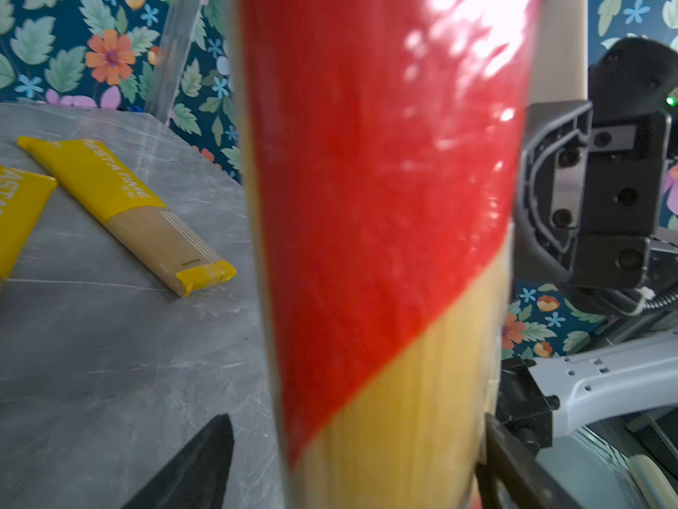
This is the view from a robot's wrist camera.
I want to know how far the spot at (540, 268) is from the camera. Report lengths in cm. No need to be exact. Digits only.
10

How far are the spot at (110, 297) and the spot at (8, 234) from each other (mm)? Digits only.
91

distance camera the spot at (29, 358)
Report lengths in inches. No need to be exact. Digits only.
10

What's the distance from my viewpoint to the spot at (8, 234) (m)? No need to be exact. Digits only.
0.28

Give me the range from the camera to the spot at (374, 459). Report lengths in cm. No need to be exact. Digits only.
6

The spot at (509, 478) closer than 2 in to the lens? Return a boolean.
false

